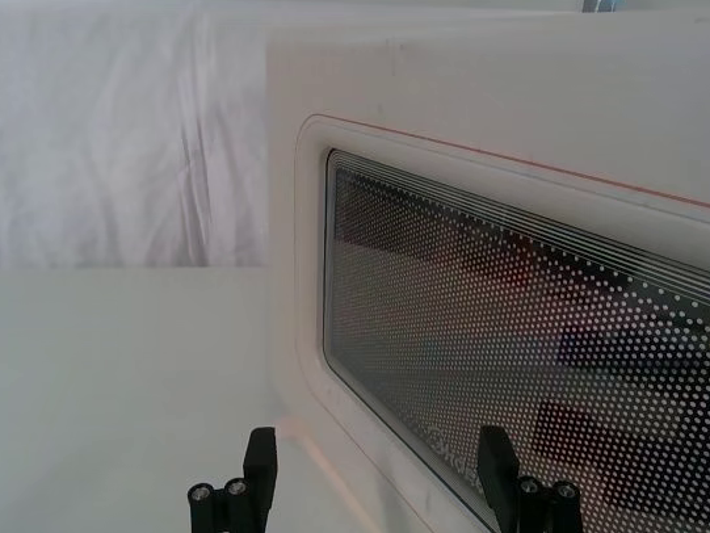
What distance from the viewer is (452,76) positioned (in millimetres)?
179

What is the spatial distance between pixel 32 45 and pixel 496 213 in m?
0.62

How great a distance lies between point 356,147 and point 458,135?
0.219ft

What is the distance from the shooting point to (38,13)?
572 millimetres

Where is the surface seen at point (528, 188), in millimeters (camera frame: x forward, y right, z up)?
(163, 54, 24)

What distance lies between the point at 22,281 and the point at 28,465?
1.008 ft

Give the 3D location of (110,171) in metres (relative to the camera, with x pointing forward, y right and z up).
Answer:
(0.643, -0.305, 0.119)

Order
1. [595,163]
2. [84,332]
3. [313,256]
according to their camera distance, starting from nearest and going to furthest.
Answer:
[595,163] < [313,256] < [84,332]

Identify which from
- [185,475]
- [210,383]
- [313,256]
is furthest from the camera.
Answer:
[210,383]

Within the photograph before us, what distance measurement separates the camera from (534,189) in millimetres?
160

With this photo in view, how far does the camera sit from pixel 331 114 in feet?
0.81

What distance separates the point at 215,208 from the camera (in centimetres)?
67.5

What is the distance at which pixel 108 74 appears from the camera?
0.60 m

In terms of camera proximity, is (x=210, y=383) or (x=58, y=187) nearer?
(x=210, y=383)

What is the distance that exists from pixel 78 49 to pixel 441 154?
56.9cm

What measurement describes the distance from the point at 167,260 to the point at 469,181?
0.59 m

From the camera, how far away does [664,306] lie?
0.474 ft

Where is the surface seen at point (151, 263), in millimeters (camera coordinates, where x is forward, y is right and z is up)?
(694, -273, 5)

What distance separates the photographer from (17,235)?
2.167 ft

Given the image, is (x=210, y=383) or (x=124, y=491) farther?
(x=210, y=383)

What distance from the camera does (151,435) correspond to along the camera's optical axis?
0.36 m

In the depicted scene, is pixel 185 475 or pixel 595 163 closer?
pixel 595 163

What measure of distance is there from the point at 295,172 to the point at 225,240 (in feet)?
1.41
